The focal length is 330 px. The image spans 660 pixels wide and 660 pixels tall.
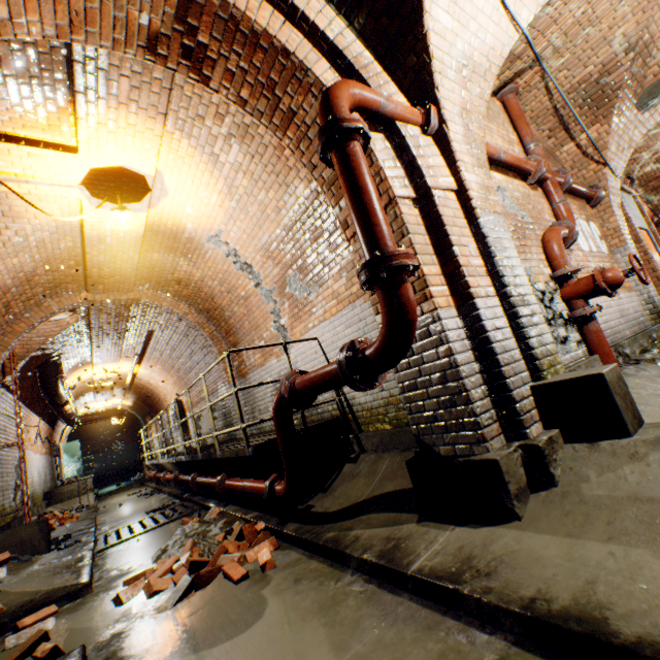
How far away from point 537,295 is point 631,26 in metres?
4.28

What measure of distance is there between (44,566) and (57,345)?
5891 millimetres

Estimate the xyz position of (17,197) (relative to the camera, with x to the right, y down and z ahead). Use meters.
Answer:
(-4.02, -1.70, 4.23)

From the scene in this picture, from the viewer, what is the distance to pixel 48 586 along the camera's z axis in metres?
3.77

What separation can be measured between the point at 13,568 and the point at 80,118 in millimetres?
5910

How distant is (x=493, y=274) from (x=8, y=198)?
5.80 metres

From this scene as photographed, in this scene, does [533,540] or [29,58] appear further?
[29,58]

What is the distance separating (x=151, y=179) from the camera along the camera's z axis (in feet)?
14.7

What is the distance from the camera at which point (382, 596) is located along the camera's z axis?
2080mm

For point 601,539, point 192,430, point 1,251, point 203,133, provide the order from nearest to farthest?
point 601,539, point 203,133, point 1,251, point 192,430

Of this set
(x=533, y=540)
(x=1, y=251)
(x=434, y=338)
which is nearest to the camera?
(x=533, y=540)

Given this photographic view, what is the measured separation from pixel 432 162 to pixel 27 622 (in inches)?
224

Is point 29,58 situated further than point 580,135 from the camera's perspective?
No

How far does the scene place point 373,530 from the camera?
272cm

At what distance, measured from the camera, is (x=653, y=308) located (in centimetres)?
571

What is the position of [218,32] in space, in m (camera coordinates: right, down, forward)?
(-0.86, -2.28, 2.53)

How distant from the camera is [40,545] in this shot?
537 cm

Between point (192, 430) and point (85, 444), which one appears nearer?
point (192, 430)

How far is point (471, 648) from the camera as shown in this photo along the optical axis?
4.99 feet

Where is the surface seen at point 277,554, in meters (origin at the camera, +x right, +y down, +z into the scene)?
(-0.50, 2.16, 3.17)

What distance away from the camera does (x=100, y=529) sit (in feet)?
23.4

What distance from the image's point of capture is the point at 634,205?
27.8 feet

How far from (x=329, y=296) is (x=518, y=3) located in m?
3.60
